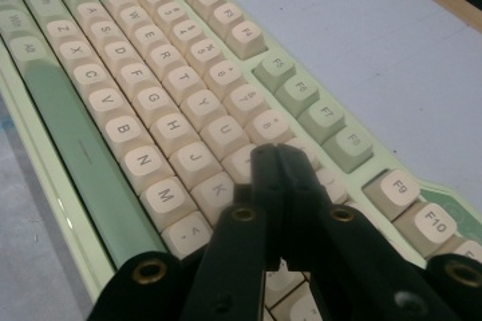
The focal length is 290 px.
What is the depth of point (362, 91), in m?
0.21
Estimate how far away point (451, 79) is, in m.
0.24
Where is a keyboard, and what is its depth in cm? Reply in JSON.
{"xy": [150, 86], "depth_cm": 14.3}
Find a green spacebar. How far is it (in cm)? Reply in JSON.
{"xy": [126, 230], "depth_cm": 10.7}
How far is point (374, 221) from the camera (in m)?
0.12
